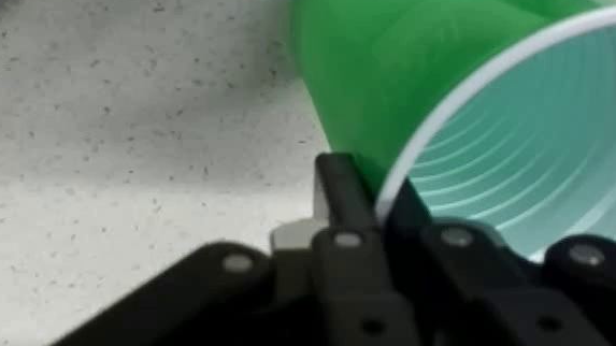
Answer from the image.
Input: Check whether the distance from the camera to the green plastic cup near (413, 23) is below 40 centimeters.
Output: yes
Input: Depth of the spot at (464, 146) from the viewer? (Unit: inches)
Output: Depth: 9.1 inches.
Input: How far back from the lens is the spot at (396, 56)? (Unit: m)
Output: 0.166 meters, roughly.
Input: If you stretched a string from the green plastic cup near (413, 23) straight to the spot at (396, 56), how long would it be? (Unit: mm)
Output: approx 9 millimeters
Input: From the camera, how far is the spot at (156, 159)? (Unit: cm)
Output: Somewhere near 29.4 centimeters.
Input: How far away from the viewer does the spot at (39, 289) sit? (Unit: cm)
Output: It's roughly 32.3 centimeters from the lens.
